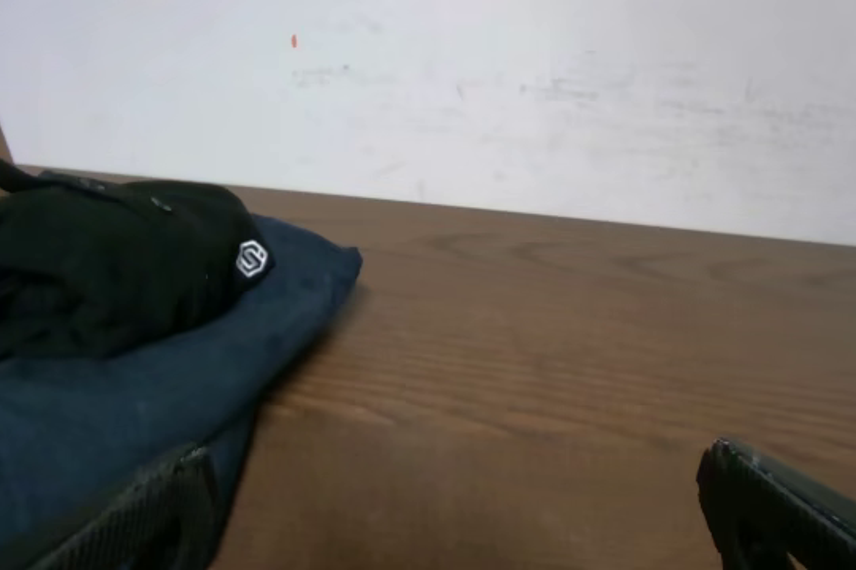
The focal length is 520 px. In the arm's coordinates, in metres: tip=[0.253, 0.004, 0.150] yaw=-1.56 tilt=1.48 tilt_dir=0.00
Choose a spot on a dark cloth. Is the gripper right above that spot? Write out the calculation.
Dark cloth: at (61, 421)
Where the gripper would land: below the image
Gap right in the image ≈ -0.149 m
Gap up in the image ≈ 0.080 m
Image right, in the arm's axes = (cos(yaw), sin(yaw)) = (cos(-1.56), sin(-1.56)) = (0.011, -1.000)
Image up, in the arm's axes = (-sin(yaw), cos(yaw)) = (1.000, 0.011)
Move = gap right × image right + gap up × image up = -0.149 × (0.011, -1.000) + 0.080 × (1.000, 0.011) = (0.078, 0.150) m
New position = tip + move = (0.253, 0.004) + (0.078, 0.150) = (0.331, 0.154) m
Length of the move = √(0.078² + 0.150²) = 0.169 m
Lined up (within 0.02 m)? 0.169 ≥ 0.02, so no
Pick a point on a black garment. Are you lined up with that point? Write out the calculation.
Black garment: at (99, 263)
Where the gripper would land: below the image
Gap right in the image ≈ -0.161 m
Gap up in the image ≈ 0.141 m
Image right, in the arm's axes = (cos(yaw), sin(yaw)) = (cos(-1.56), sin(-1.56)) = (0.011, -1.000)
Image up, in the arm's axes = (-sin(yaw), cos(yaw)) = (1.000, 0.011)
Move = gap right × image right + gap up × image up = -0.161 × (0.011, -1.000) + 0.141 × (1.000, 0.011) = (0.139, 0.163) m
New position = tip + move = (0.253, 0.004) + (0.139, 0.163) = (0.392, 0.167) m
Length of the move = √(0.139² + 0.163²) = 0.214 m
Lined up (within 0.02 m)? 0.214 ≥ 0.02, so no
